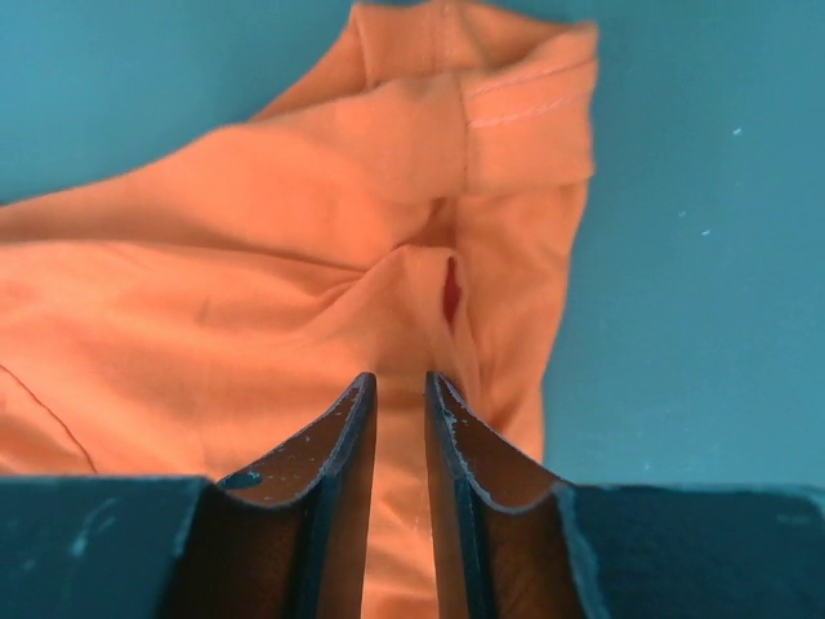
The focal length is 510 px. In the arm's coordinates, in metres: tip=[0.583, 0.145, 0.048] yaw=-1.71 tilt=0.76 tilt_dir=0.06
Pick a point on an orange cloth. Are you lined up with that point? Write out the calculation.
Orange cloth: at (196, 299)
Going straight down, the gripper lands at: (402, 378)
Offset right in the image ≈ -0.066 m
Offset up in the image ≈ 0.022 m
Image right, in the arm's axes = (cos(yaw), sin(yaw)) = (cos(-1.71), sin(-1.71)) = (-0.139, -0.990)
Image up, in the arm's axes = (-sin(yaw), cos(yaw)) = (0.990, -0.139)
Move = offset right × image right + offset up × image up = -0.066 × (-0.139, -0.990) + 0.022 × (0.990, -0.139) = (0.031, 0.062) m
Target = tip + move = (0.583, 0.145) + (0.031, 0.062) = (0.614, 0.207) m
Distance to move = √(0.031² + 0.062²) = 0.069 m
Lined up (within 0.02 m)? 0.069 ≥ 0.02, so no
